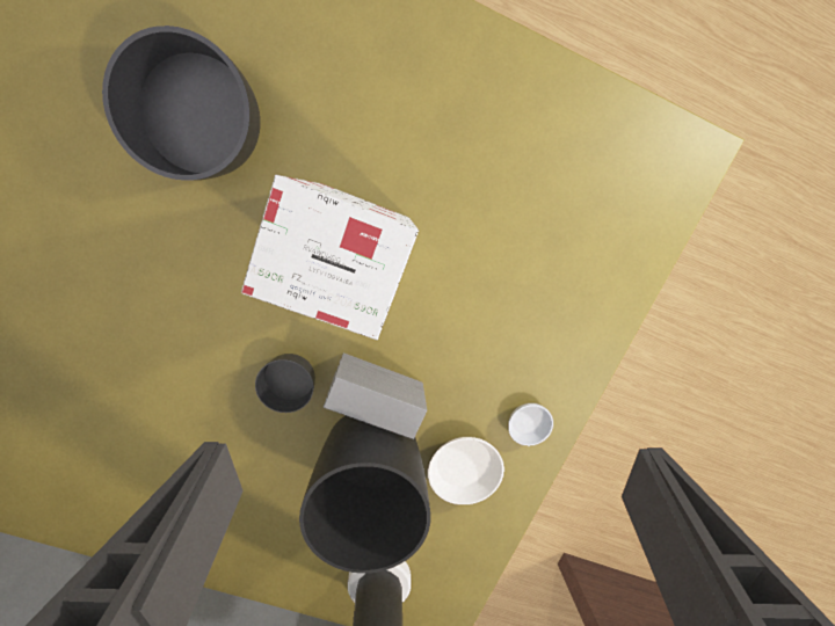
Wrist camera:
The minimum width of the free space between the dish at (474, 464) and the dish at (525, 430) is 2.6 centimetres.
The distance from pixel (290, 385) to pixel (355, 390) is 11.9 centimetres.
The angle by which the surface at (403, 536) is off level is 88 degrees.
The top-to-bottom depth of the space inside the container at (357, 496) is 13.0 centimetres.
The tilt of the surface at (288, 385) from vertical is 90 degrees.
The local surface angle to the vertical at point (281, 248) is 90 degrees.
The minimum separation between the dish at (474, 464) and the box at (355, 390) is 5.9 centimetres.
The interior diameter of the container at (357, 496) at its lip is 12.9 centimetres.
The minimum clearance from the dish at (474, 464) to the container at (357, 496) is 1.3 centimetres.
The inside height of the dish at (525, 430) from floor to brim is 1.4 centimetres.
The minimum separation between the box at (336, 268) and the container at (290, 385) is 11.5 centimetres.
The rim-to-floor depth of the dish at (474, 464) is 2.0 centimetres.
